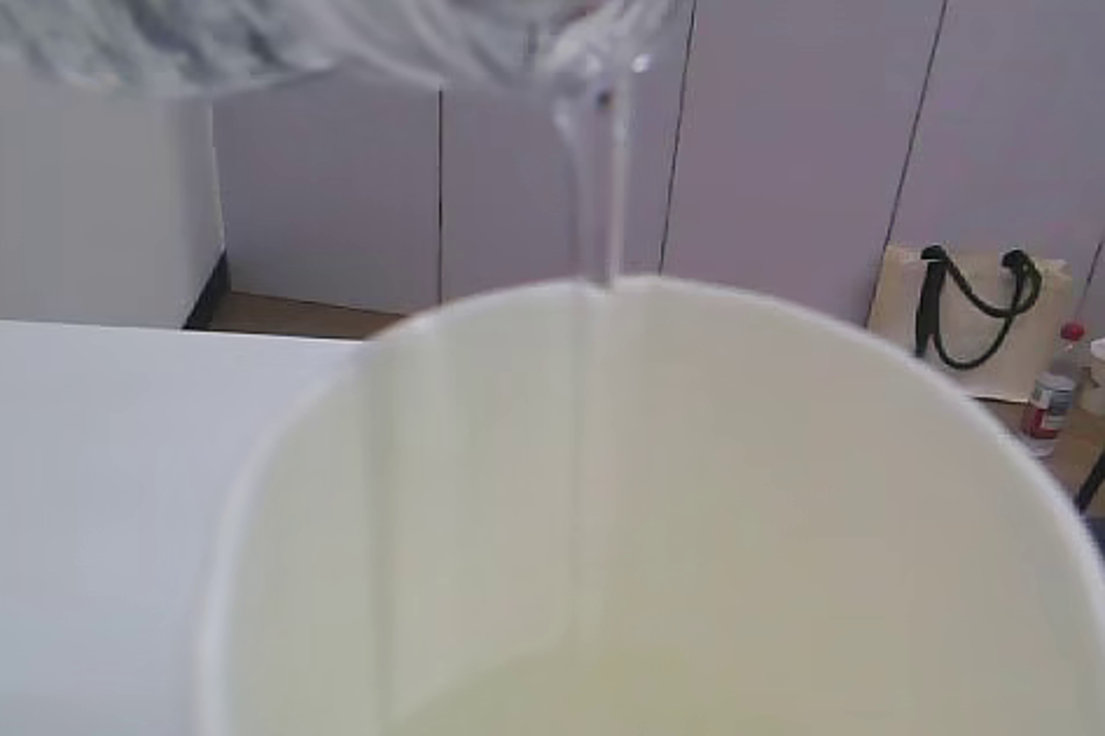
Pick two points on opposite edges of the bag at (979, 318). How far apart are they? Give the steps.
True span ≈ 36.5 cm
Opposite edges: (877, 294), (1056, 337)
Apparent span = sqrt((1056 - 877)^2 + (337 - 294)^2) = 184 px
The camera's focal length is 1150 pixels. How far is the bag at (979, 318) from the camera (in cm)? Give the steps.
Depth = focal length * true span / apparent span = 1150 * 36.5 / 184 = 228.1 cm
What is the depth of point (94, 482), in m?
0.39
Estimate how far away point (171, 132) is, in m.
1.72
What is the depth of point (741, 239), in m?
2.07
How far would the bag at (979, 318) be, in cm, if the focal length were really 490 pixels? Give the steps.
Depth = focal length * true span / apparent span = 490 * 36.5 / 184 = 97.2 cm
